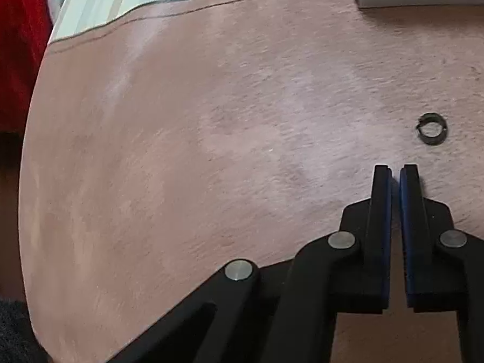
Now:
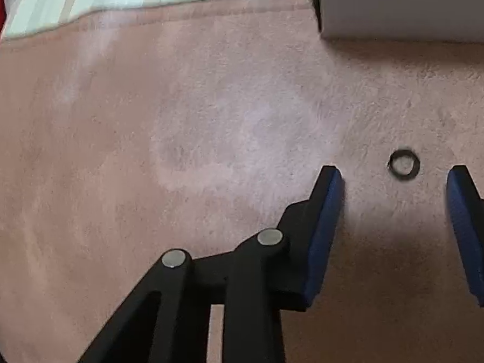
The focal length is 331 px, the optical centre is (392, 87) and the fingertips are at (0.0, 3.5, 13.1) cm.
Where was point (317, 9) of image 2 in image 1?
out of view
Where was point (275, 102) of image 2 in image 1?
[317, 68]
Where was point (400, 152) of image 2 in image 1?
[428, 118]
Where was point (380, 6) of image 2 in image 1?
out of view
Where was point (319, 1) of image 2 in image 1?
out of view
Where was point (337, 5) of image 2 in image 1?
out of view
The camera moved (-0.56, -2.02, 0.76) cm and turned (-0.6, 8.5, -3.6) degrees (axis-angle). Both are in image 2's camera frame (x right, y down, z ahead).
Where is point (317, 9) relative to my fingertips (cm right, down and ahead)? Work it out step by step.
Match in image 1: out of view, so can't triangulate
Depth by eye ≈ 13.3 cm
Right of the camera = (x - centre x) × depth / focal length = (317 - 392) × 13.3 / 331 = -3.0 cm
Down from the camera = (y - centre y) × depth / focal length = (9 - 87) × 13.3 / 331 = -3.1 cm
From the fingertips = (right, down, depth) - fingertips = (-3.0, -3.1, 13.3) - (0.0, 3.5, 13.1) = (-3.0, -6.6, 0.2) cm
Between the fingers? no
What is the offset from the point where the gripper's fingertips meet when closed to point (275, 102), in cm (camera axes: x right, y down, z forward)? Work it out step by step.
Match in image 1: (317, 68)
Lens distortion: small
With the camera's turn undone = (317, 68) rotated by (0.6, -8.5, 3.6) degrees = (265, 57)
Disparity in y = 57 - 102 = -45 px
Pixels from centre = 57 - 87 = -30 px
Depth = (focal length × move down - pixels from centre × move ahead) / disparity = (331 × (-2.02) - (-30) × 0.76) / (-45) = (-668.62 - (-22.8)) / (-45) = -645.82 / (-45) = 14.4 cm
Right of the camera ≈ -5.3 cm
Down from the camera ≈ 0.7 cm
From the fingertips = (right, down, depth) - fingertips = (-5.3, 0.7, 14.4) - (0.0, 3.5, 13.1) = (-5.3, -2.8, 1.3) cm
Between the fingers? no
